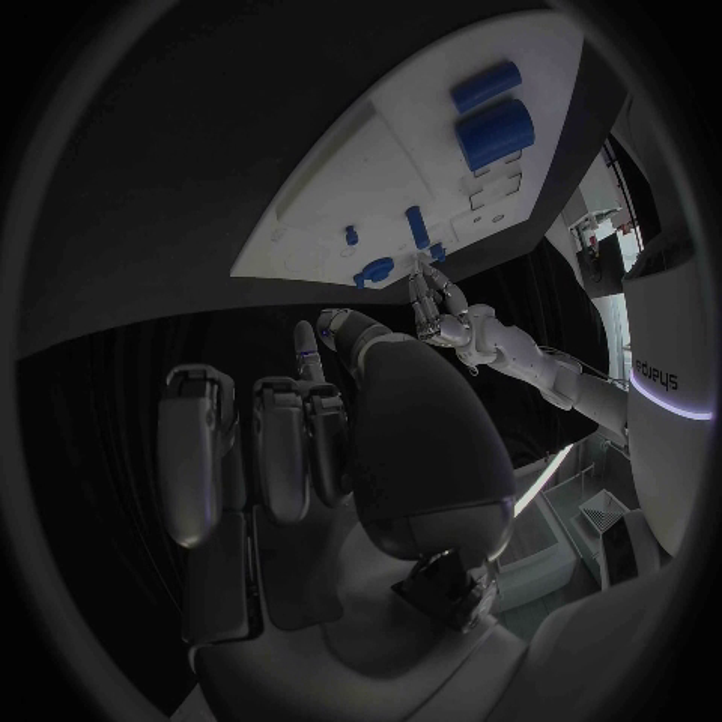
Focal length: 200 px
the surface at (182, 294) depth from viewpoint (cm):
20
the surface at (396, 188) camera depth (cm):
16
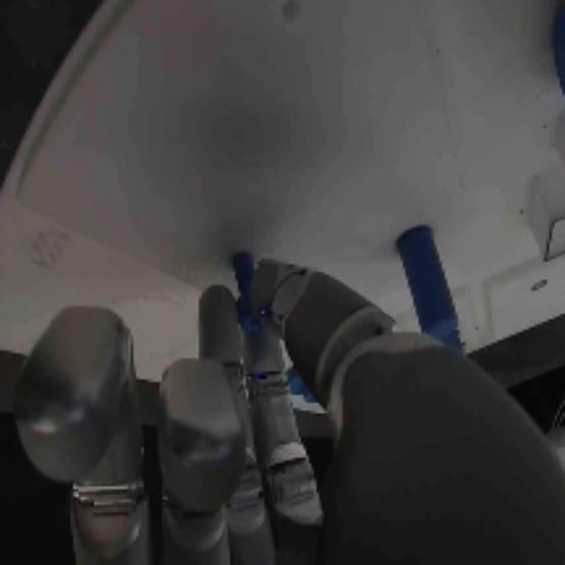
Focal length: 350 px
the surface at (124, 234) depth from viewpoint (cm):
11
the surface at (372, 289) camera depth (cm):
18
